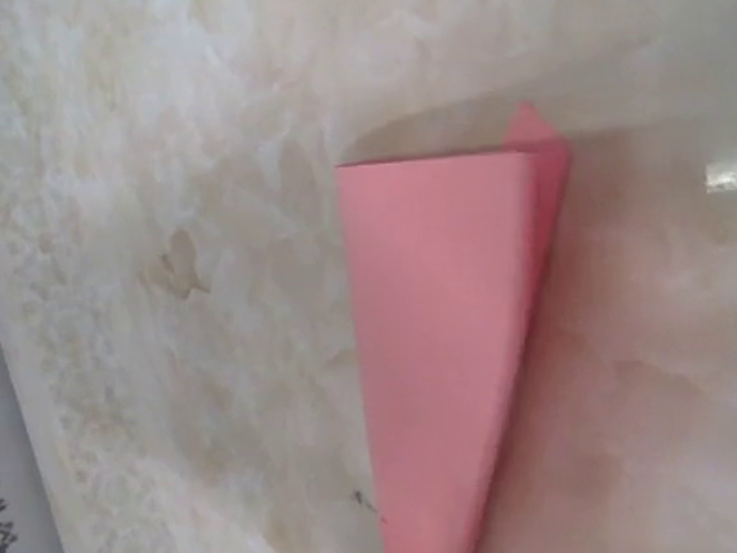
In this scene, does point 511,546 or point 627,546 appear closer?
point 627,546

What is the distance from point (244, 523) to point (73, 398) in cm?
25.7

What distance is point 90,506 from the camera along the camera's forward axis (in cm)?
57.2

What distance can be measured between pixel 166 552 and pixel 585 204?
37.2cm

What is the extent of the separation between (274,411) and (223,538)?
0.365 ft

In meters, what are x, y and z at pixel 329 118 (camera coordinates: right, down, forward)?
(-0.010, -0.040, 0.200)

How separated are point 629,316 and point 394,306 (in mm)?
62

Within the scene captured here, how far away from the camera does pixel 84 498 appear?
58.4cm

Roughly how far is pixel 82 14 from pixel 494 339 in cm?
25.6

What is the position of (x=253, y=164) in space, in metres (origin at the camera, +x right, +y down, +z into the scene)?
(-0.035, -0.034, 0.239)

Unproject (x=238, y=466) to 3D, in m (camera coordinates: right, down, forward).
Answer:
(-0.053, 0.078, 0.307)

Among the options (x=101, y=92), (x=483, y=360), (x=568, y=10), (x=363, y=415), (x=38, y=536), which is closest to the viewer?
(x=568, y=10)

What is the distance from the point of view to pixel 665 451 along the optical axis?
132mm

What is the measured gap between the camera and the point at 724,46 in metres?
0.111

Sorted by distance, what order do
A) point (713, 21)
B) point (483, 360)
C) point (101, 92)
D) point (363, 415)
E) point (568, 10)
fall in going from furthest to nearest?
point (101, 92), point (363, 415), point (483, 360), point (568, 10), point (713, 21)

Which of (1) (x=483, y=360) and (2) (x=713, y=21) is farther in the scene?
(1) (x=483, y=360)

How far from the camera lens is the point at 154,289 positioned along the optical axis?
338 mm

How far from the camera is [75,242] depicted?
1.391 ft

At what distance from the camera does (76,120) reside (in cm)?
37.0

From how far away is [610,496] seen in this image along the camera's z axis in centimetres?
14.6

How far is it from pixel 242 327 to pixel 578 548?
0.504 ft

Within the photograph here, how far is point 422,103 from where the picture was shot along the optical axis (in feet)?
0.557
